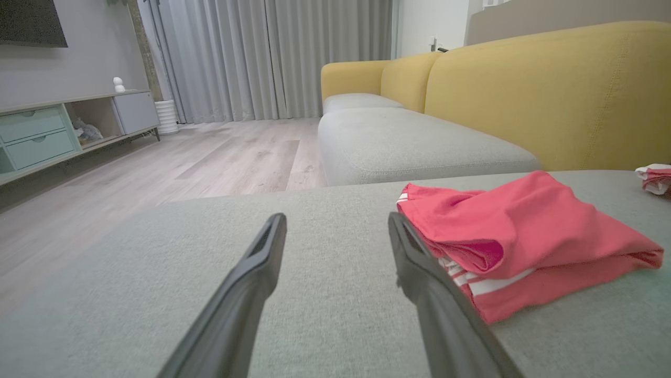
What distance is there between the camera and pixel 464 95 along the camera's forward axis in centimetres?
113.9

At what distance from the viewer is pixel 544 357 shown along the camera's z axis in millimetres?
168

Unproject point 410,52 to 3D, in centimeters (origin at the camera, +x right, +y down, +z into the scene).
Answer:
(75.2, -148.5, 255.6)

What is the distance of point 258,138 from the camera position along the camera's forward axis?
2456mm

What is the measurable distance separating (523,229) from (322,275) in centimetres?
18.3

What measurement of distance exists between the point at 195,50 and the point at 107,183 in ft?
7.729

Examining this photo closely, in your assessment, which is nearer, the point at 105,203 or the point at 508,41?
the point at 508,41

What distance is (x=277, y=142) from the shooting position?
7.466 feet

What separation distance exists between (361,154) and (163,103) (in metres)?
2.850

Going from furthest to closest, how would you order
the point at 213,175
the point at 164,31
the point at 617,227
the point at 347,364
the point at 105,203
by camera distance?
the point at 164,31, the point at 213,175, the point at 105,203, the point at 617,227, the point at 347,364

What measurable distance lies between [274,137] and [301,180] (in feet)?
3.878

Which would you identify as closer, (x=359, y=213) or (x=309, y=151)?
(x=359, y=213)

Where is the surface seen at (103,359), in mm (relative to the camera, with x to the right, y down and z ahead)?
(-171, 117, 178)

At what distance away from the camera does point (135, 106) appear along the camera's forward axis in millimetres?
2163

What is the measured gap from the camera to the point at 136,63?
262.6 centimetres

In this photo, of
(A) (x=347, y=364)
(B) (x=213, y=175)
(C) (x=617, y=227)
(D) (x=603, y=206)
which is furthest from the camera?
(B) (x=213, y=175)

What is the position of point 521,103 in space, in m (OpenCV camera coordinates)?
(0.598, -0.312, 0.806)

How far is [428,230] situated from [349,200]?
158 mm

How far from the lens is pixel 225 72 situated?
10.514 ft

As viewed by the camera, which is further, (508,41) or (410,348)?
(508,41)

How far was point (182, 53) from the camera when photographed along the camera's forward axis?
308.3 centimetres

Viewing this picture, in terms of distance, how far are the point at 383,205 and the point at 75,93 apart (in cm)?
276.9

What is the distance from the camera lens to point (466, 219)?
0.251 m
